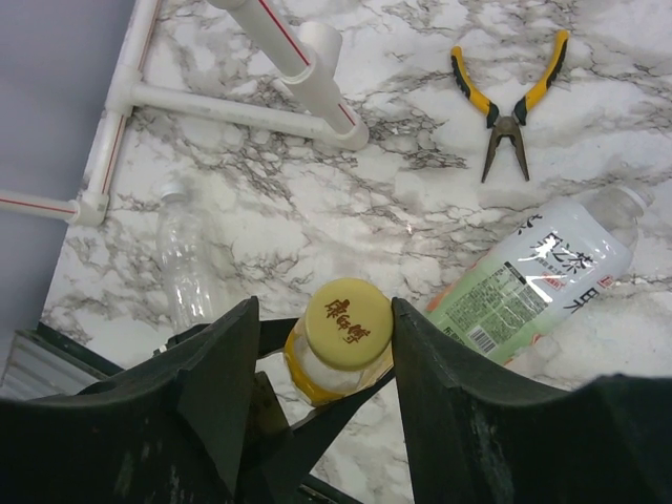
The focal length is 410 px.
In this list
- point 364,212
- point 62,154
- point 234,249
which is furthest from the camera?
point 62,154

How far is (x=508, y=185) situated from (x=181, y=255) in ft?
1.28

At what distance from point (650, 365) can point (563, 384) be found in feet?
0.24

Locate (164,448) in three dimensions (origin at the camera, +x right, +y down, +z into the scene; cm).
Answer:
(-3.0, 3.3, 7.0)

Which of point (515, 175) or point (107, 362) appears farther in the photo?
point (107, 362)

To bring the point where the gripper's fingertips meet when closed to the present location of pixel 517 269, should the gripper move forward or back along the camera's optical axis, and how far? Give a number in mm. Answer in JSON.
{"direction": "forward", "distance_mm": 189}

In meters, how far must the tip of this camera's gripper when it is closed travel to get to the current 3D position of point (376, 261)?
0.31

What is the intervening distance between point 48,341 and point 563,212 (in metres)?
0.72

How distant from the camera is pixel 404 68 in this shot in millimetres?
466

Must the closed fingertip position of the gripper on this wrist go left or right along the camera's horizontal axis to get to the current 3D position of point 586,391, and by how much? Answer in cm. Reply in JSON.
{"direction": "right", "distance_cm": 2.7}

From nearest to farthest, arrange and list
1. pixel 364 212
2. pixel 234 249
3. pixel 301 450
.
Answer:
pixel 301 450 → pixel 364 212 → pixel 234 249

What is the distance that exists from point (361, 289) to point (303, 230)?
1.183ft

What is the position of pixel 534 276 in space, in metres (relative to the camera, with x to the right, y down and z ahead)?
(0.159, 0.018, 0.333)

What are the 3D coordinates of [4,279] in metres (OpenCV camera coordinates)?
(-0.501, 0.037, 0.609)

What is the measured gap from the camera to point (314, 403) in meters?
0.22

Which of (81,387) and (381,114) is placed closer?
(381,114)

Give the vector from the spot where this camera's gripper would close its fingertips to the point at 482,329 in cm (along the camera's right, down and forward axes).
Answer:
(12.5, 4.2, 19.3)

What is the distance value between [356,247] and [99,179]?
0.40 meters

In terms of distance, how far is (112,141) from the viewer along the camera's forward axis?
1.929 feet

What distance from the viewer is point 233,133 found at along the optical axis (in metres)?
0.54

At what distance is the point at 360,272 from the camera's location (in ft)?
1.52

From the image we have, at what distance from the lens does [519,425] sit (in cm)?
4.6

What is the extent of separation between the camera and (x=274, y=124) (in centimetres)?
49.2

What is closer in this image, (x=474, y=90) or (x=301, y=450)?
(x=301, y=450)

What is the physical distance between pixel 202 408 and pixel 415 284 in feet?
1.22

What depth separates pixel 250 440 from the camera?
20.0cm

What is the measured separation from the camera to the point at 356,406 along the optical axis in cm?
22.9
